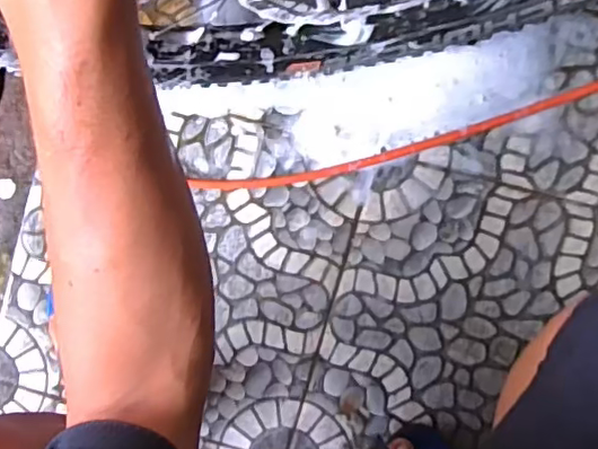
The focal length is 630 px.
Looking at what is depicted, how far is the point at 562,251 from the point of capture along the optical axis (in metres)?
0.829

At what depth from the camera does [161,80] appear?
68.0cm

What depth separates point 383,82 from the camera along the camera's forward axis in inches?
31.78

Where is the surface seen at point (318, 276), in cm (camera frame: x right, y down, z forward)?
(1.7, 6.6, 79.8)

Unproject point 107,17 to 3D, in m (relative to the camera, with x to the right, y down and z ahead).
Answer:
(-0.065, -0.069, 0.208)

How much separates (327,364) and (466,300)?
180mm

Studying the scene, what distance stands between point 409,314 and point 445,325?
4.4cm

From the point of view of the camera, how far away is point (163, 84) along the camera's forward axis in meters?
0.693

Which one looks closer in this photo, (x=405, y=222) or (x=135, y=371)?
(x=135, y=371)

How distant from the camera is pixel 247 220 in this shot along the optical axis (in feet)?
2.573

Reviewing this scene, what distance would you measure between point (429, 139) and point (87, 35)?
64.3 cm

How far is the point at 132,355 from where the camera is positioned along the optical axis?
0.299m

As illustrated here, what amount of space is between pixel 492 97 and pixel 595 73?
11.3 centimetres

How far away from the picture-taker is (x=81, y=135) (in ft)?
0.760

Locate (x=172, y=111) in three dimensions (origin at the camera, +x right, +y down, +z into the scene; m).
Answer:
(-0.159, -0.137, 0.767)

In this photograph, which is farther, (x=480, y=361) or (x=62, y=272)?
(x=480, y=361)

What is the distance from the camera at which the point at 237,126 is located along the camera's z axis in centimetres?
78.2

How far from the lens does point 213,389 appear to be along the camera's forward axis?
0.775m

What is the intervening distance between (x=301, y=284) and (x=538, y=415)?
0.315 m

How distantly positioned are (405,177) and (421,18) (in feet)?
0.594
